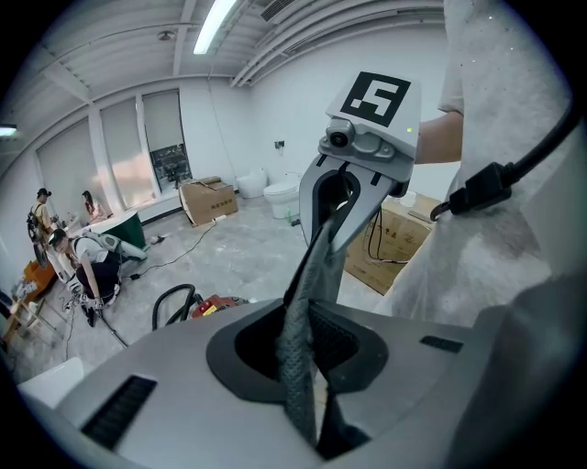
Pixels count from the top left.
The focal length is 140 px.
measured depth of the spot at <359, 256> (m) = 1.02
depth order the spot at <357, 204> vs the spot at <268, 291> - farther = spot at <268, 291>
measured distance the spot at <193, 126> to the spot at <177, 146> (m) = 0.53
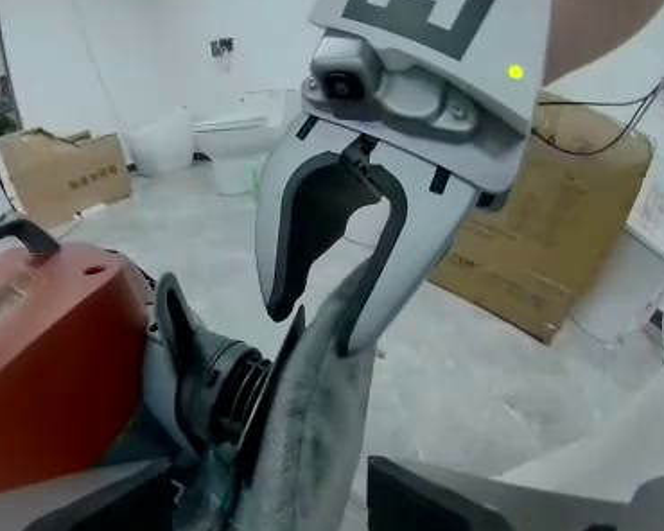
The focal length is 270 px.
measured depth of the spot at <45, 330> (m) = 0.07
depth order the spot at <490, 217> vs the spot at <374, 404> - farther = spot at <490, 217>
measured distance the spot at <374, 404> to the spot at <501, 347> (m) = 0.48
